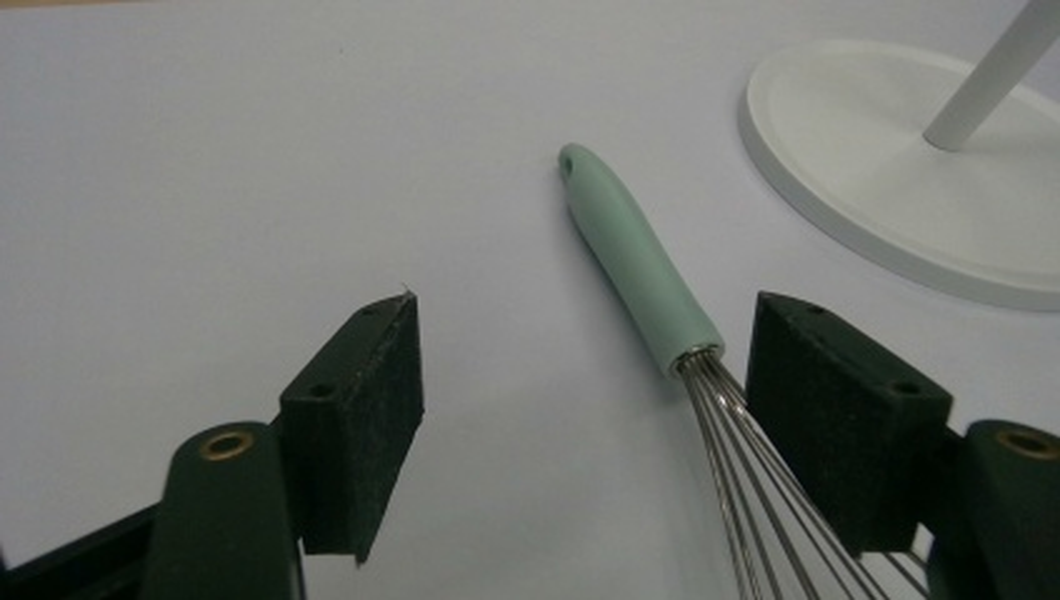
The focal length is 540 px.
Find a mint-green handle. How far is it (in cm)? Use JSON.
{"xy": [676, 326], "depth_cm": 17.4}
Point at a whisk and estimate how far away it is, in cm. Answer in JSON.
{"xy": [793, 563], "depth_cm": 15.3}
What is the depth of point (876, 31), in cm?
37.6
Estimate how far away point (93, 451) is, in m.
0.16
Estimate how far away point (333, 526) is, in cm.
7.0
